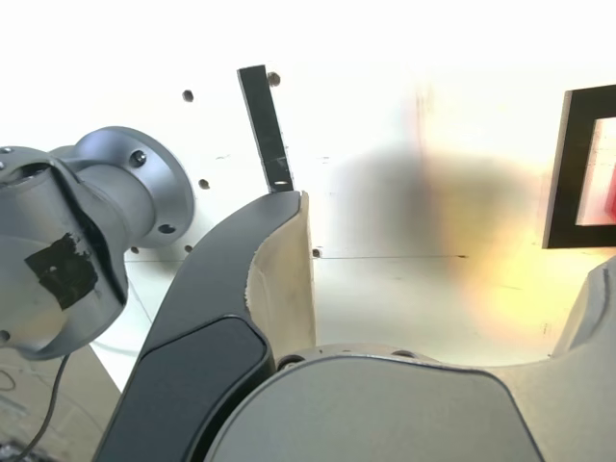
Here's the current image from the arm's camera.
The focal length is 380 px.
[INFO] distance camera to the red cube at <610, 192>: 23 cm
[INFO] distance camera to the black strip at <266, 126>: 26 cm
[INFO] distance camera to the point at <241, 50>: 24 cm
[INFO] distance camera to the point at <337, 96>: 24 cm
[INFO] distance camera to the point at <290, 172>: 27 cm
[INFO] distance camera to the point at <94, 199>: 24 cm
